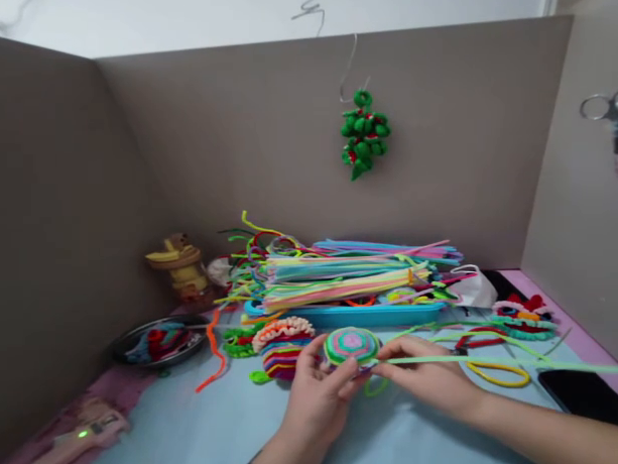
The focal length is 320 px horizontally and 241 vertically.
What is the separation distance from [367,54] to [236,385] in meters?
0.733

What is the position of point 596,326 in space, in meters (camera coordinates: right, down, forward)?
(0.444, 0.194, 0.403)

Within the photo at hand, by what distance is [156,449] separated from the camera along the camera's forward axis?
0.381 meters

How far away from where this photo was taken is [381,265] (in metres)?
0.594

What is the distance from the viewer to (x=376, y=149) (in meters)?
0.535

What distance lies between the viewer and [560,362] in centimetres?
38.3

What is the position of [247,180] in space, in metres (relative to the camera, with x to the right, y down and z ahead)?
(-0.123, -0.144, 0.737)

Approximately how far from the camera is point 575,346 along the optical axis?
16.07 inches

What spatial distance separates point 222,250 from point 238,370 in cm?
42.6

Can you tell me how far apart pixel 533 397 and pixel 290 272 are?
1.432 feet

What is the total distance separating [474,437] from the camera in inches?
11.71

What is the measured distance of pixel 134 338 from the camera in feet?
1.891

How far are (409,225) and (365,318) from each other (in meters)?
0.393

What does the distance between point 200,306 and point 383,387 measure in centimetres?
46.0

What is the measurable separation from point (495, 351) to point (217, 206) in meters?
0.662

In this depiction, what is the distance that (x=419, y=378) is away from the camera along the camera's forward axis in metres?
0.297

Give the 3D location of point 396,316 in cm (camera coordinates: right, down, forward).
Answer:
(15.2, 19.6, 51.8)

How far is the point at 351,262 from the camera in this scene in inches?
23.39
